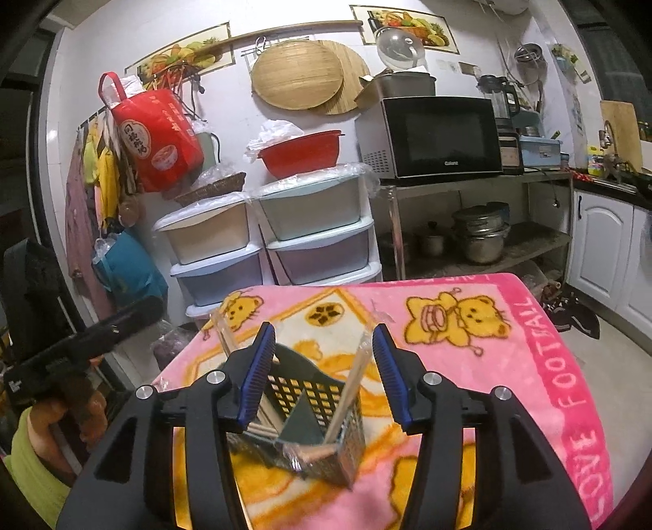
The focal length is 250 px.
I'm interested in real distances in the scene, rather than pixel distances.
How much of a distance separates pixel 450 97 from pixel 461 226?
1.659 ft

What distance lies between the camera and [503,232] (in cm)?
76.8

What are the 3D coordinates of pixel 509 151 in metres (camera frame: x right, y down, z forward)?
(0.738, -0.465, 0.705)

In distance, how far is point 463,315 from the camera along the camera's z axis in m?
0.432

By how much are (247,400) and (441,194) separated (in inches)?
49.38

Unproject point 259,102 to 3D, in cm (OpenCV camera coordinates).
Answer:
(-26.9, -69.7, 86.4)

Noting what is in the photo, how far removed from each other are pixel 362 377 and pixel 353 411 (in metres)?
0.040

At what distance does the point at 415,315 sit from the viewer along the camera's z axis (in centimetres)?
47.7

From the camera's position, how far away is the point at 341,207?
726 millimetres

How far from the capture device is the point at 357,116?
93.3 centimetres

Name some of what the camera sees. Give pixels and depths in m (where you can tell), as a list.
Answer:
- wrapped chopstick (350, 387): 0.193 m
- basket (313, 391): 0.239 m
- microwave (443, 135): 0.627 m
- green sleeve (26, 469)

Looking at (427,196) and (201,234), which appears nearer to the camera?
(201,234)

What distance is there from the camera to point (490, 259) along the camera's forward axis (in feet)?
2.735

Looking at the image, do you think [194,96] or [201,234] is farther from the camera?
[194,96]

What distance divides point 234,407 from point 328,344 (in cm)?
40.3

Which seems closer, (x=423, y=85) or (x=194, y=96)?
(x=423, y=85)

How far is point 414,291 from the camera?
561 mm

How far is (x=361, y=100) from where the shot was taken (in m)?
0.790
